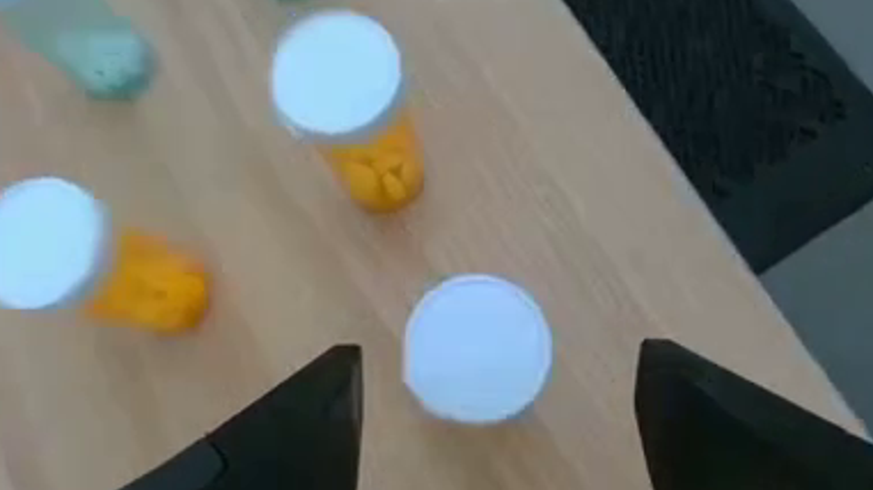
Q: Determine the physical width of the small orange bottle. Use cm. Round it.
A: 3cm
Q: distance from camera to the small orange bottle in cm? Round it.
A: 13cm
